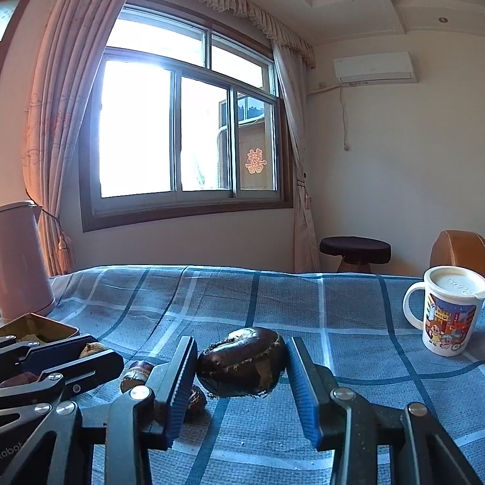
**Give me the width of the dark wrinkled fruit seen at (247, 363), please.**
3.9 centimetres

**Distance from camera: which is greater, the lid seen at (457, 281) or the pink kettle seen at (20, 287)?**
The pink kettle

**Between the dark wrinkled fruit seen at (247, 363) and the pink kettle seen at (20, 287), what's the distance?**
49.1 centimetres

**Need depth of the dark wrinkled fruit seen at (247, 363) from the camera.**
9.8 centimetres

